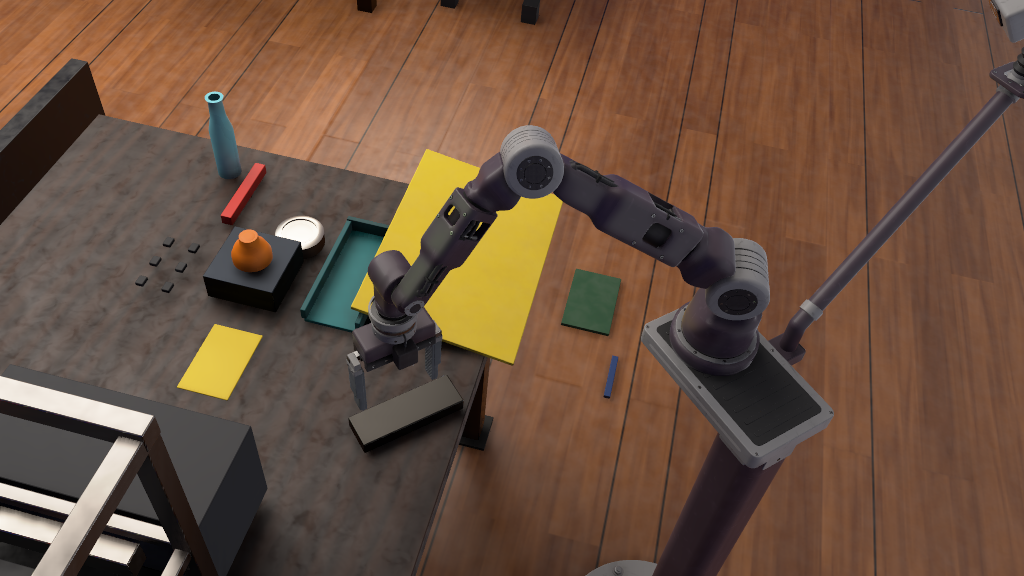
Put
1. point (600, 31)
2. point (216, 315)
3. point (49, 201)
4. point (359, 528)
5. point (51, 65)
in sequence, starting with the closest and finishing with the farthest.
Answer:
point (359, 528) < point (216, 315) < point (49, 201) < point (51, 65) < point (600, 31)

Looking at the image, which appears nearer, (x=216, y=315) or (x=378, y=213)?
(x=216, y=315)

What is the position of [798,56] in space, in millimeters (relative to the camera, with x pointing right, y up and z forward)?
(1128, 911, 3575)

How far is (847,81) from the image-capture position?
348.9cm

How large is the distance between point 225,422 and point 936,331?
2.196 meters

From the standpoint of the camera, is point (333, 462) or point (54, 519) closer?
point (54, 519)

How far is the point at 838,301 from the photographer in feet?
8.980

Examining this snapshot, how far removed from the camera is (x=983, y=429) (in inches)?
97.17

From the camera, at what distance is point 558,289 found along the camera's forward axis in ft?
8.812

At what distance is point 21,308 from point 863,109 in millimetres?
2897

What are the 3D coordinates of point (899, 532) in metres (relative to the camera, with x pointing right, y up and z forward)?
(0.958, -0.604, 2.246)

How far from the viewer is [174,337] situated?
1.564 meters

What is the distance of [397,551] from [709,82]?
2549mm

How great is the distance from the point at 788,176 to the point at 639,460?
1.285 metres

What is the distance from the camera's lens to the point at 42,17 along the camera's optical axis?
3.377 metres

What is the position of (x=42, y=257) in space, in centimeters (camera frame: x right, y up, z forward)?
(-85.8, 5.6, 165.9)

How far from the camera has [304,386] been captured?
151.8 centimetres

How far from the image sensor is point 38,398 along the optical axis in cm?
89.2

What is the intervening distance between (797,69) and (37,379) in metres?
3.026

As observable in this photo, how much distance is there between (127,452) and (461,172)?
3.537 ft

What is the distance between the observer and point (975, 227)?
118.05 inches

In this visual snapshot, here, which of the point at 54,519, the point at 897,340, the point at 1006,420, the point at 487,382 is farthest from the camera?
the point at 897,340

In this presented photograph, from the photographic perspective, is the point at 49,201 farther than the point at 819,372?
No
